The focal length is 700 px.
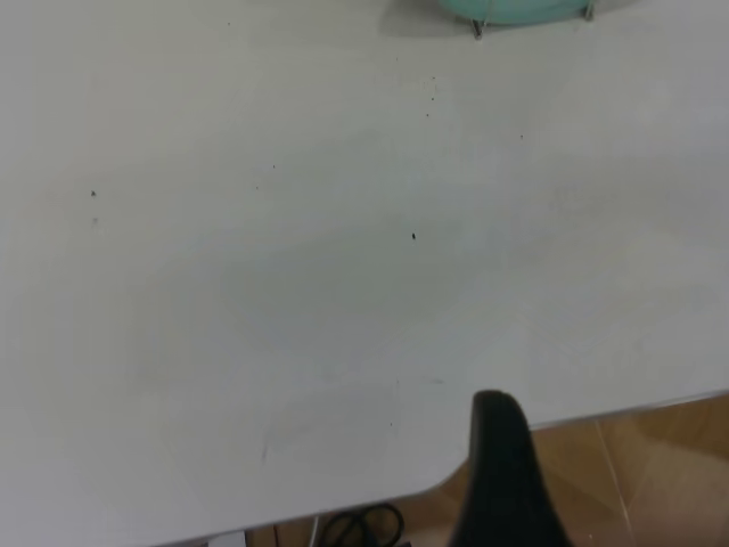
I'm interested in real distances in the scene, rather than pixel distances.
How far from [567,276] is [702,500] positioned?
889 millimetres

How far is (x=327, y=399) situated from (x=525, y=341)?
0.413 ft

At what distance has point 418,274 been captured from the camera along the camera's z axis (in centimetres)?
44.6

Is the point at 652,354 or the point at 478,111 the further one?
the point at 478,111

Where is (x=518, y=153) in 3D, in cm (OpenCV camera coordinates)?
(10.0, -8.8, 47.7)

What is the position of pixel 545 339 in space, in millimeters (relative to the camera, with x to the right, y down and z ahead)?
(106, 35, 429)

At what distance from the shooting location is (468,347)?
42.8 centimetres

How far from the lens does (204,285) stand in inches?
17.55

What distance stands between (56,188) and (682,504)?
3.507ft

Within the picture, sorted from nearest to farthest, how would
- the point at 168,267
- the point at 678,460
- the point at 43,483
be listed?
the point at 43,483
the point at 168,267
the point at 678,460

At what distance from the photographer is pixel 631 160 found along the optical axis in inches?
18.64

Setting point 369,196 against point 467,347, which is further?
point 369,196

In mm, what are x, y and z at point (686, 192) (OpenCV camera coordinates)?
(207, -59, 464)

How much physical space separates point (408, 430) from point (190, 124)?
0.850 feet

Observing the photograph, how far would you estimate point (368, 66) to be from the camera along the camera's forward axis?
1.657 ft

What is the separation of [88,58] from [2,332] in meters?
0.208

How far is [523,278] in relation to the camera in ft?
1.454

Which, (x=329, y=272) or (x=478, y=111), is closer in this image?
(x=329, y=272)

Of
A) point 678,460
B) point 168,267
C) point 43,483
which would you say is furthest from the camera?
point 678,460

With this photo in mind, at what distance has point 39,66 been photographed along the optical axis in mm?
509

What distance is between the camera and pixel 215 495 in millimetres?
400

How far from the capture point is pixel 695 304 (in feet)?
1.429

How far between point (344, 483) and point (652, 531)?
2.983ft
